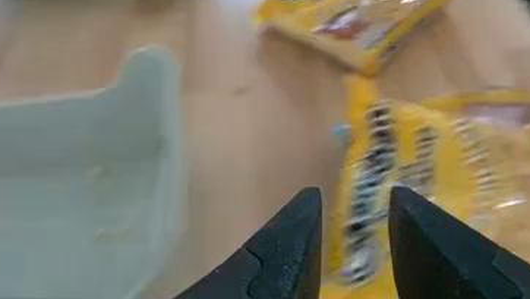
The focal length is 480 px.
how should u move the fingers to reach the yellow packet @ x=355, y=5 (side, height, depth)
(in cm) 2.3 cm to the right, 1.7 cm up and 26.4 cm forward
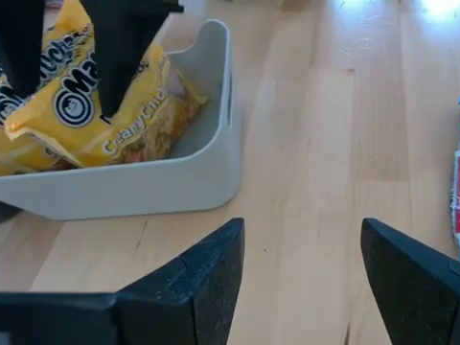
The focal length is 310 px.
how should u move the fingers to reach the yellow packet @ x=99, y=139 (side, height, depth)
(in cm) 12.1 cm to the left, 1.0 cm up and 9.6 cm forward
